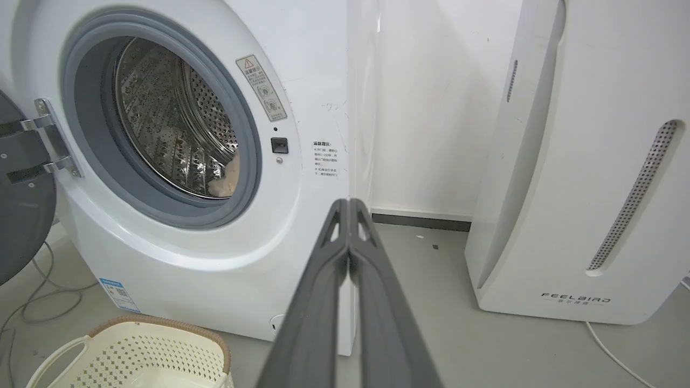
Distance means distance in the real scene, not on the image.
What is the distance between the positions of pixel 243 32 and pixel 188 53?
3.12 inches

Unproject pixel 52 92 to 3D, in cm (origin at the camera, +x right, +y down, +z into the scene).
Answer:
(-46.2, -15.8, 39.4)

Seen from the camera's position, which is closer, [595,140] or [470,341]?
[595,140]

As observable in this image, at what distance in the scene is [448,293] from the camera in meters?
0.717

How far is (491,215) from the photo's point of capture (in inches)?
23.56

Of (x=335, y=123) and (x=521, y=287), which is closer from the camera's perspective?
(x=335, y=123)

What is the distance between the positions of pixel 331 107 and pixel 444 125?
581mm

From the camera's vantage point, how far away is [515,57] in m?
0.506

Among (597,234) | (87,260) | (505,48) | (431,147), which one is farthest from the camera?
(431,147)

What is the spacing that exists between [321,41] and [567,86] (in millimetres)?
377

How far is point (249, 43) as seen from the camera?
30.4cm

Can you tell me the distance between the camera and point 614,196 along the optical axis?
0.435m

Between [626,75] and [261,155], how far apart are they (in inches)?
20.95

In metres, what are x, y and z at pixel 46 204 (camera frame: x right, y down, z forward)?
(-0.522, 0.023, 0.439)

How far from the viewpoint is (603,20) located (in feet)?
1.101

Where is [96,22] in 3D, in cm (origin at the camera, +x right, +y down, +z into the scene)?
(-32.2, -22.0, 32.6)

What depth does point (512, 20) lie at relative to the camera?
63.0 cm

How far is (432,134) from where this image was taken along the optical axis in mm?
805

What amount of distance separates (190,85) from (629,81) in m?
0.841

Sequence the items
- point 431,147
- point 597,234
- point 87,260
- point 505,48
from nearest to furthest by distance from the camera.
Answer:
point 597,234 < point 87,260 < point 505,48 < point 431,147

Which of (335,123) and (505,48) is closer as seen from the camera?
(335,123)

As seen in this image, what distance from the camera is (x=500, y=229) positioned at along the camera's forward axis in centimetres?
56.8

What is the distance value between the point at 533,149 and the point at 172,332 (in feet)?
2.473
